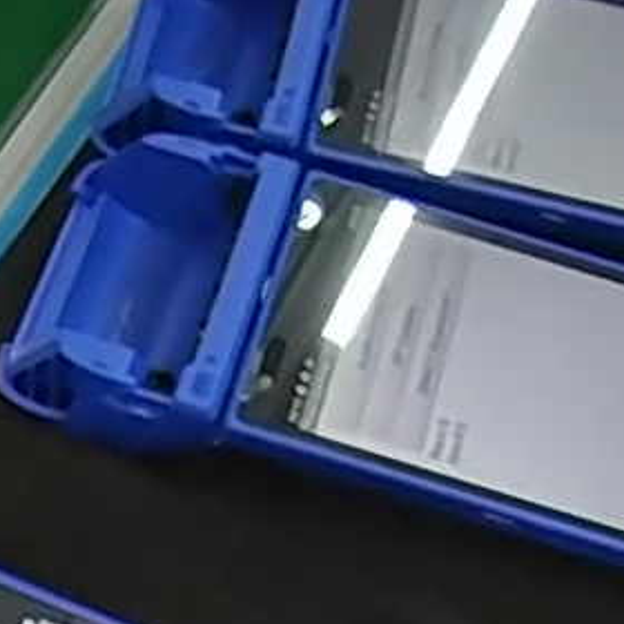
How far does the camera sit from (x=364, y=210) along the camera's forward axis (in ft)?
1.202

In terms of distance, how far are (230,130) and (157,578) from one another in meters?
0.124

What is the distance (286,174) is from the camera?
0.366 m

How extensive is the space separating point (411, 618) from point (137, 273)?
125 millimetres

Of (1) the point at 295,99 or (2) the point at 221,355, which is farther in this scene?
(1) the point at 295,99

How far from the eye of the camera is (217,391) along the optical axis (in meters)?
0.336

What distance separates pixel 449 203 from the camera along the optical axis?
36.9 cm

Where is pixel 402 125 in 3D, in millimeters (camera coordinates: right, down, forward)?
(26, -54, 389)

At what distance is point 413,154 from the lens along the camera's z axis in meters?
0.384

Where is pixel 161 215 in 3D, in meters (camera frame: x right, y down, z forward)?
(-0.045, -0.029, 0.405)

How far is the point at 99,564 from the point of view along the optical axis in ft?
1.184

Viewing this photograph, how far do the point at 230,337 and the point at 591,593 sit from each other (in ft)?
0.374

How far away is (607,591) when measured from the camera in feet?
1.140

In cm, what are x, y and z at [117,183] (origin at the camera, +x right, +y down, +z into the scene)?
(-5.9, -3.9, 40.3)

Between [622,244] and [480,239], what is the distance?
4.1 centimetres

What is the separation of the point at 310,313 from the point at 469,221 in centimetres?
5.3

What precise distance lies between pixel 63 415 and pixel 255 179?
8.2cm

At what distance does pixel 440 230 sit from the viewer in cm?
36.8

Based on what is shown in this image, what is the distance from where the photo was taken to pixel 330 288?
1.175ft
